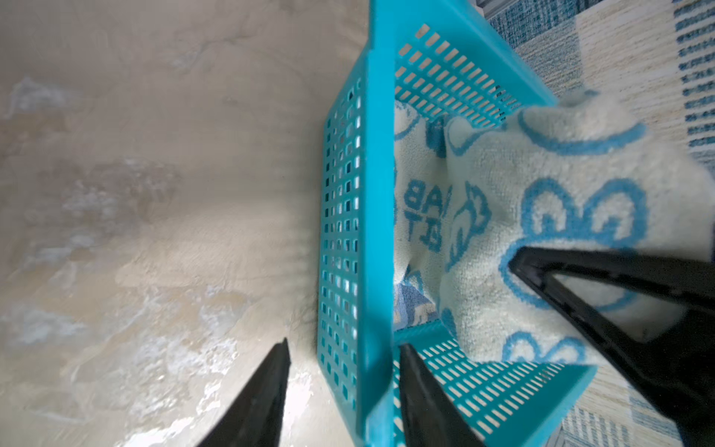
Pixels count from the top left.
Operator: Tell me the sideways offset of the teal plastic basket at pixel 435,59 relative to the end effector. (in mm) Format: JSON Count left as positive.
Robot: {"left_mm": -66}
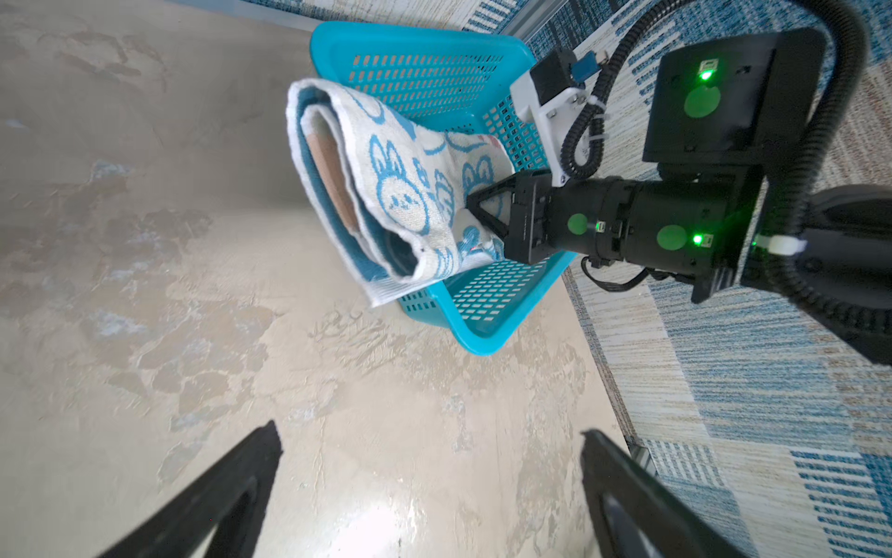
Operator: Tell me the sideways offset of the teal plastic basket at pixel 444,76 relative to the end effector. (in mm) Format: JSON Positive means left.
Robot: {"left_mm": -24}
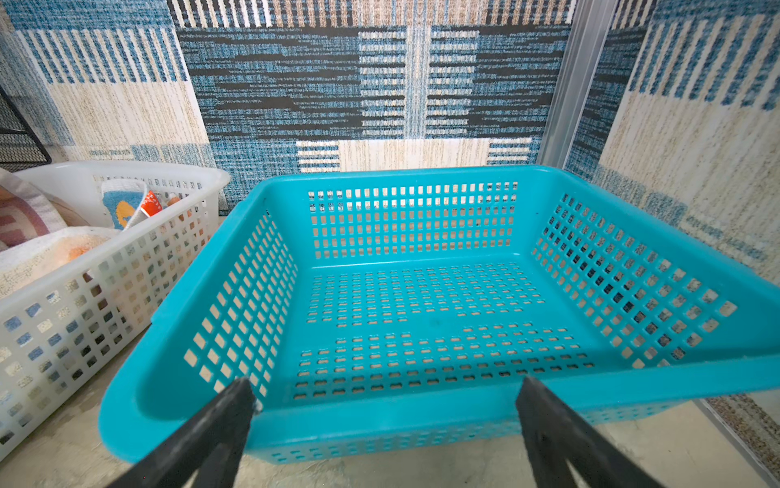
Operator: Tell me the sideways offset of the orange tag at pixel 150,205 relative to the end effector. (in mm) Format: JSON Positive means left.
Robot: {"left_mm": 208}
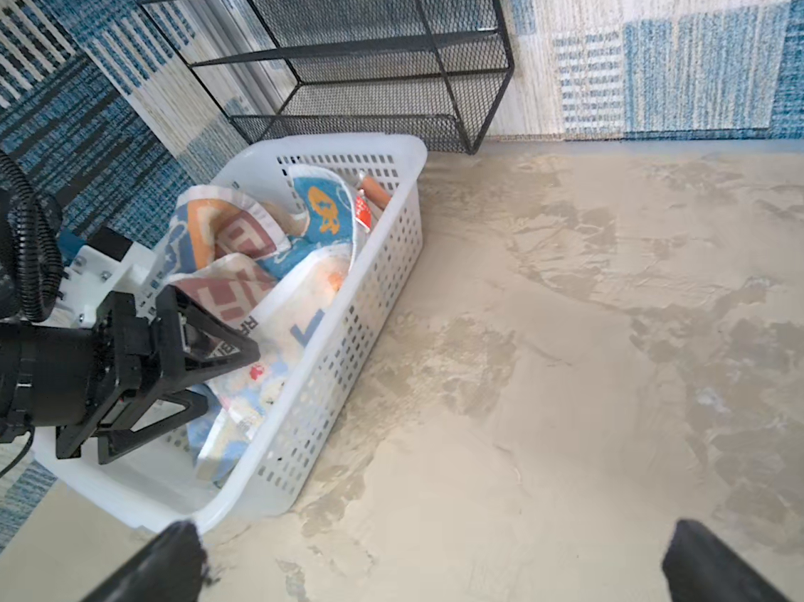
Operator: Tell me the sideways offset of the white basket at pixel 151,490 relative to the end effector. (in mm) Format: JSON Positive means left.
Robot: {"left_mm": 195}
